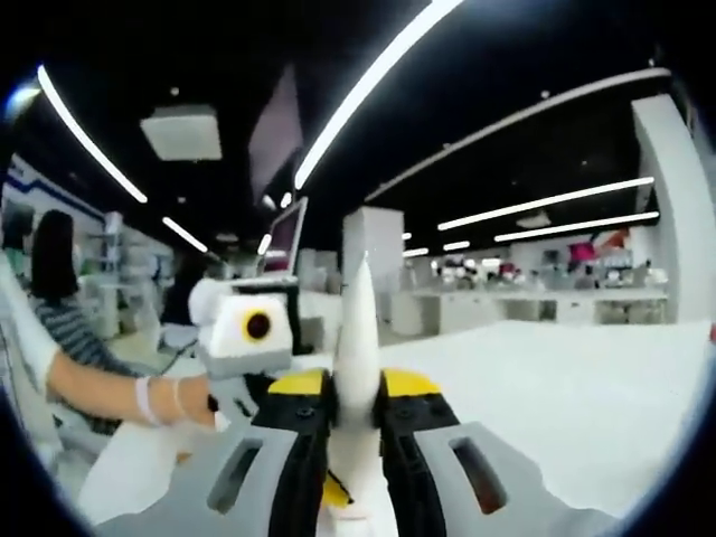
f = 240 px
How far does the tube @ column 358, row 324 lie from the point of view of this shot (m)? 0.09 meters
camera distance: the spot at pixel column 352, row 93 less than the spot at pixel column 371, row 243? yes
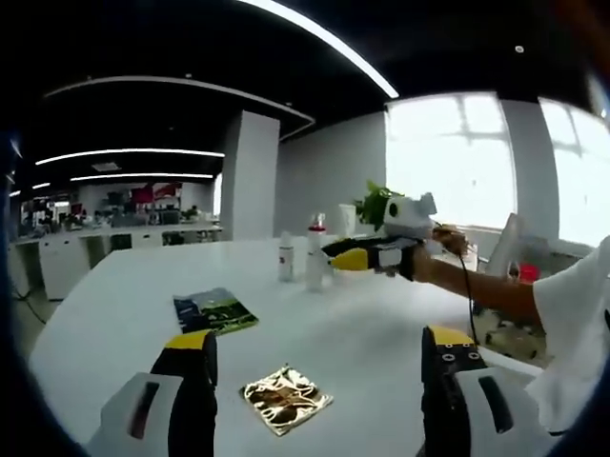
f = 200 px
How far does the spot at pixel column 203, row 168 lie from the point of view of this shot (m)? 4.40 meters
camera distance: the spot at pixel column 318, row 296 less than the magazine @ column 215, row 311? no
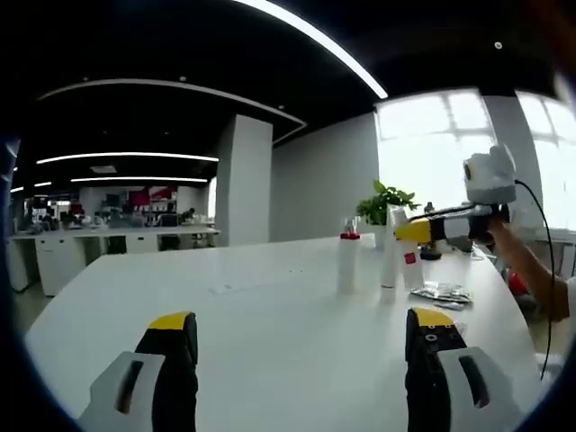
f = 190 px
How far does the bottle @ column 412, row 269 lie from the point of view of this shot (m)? 0.22 meters
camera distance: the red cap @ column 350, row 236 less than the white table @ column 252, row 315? no
